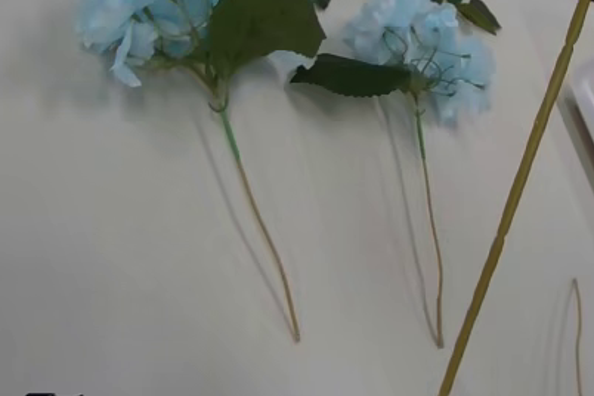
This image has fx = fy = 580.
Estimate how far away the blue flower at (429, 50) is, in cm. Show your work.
True span ~ 14.3 cm
Endpoints: (366, 3), (487, 92)
Apparent span = sqrt((487 - 366)**2 + (92 - 3)**2) = 150 px
Depth = focal length * true span / apparent span = 580 * 14.3 / 150 = 55.3 cm
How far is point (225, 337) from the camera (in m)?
0.360
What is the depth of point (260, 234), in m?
0.409
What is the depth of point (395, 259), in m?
0.475
